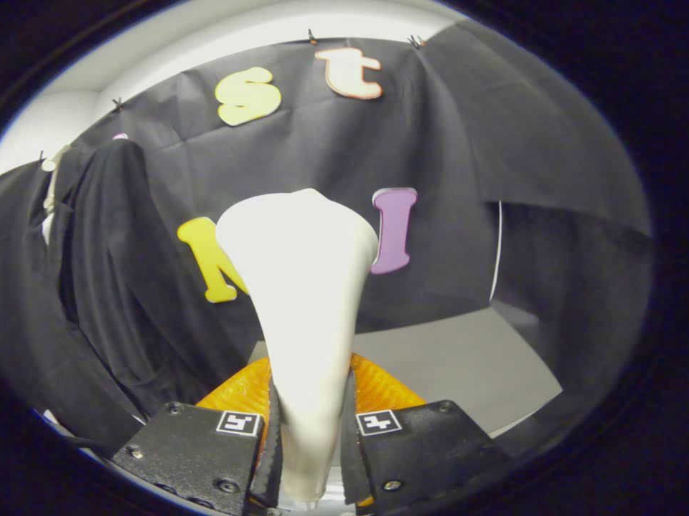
The black cloth wall at (308, 150) has a depth from the camera of 55.6 centimetres.
Seen from the camera, the surface at (397, 264) lies at a depth of 75.2 centimetres.
Seen from the camera, the surface at (316, 356) lies at a depth of 10.0 centimetres.
